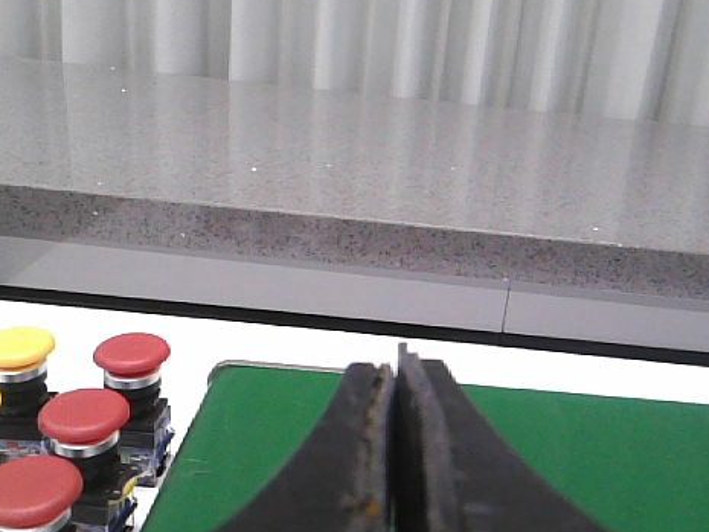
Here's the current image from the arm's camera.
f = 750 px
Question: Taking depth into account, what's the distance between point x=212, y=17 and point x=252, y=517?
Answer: 1057 millimetres.

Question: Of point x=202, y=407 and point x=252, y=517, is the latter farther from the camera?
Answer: No.

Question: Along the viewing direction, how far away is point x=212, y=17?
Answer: 1044 millimetres.

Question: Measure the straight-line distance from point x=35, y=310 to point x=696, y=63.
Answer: 876 millimetres.

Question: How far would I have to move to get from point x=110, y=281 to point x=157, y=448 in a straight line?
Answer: 232 millimetres.

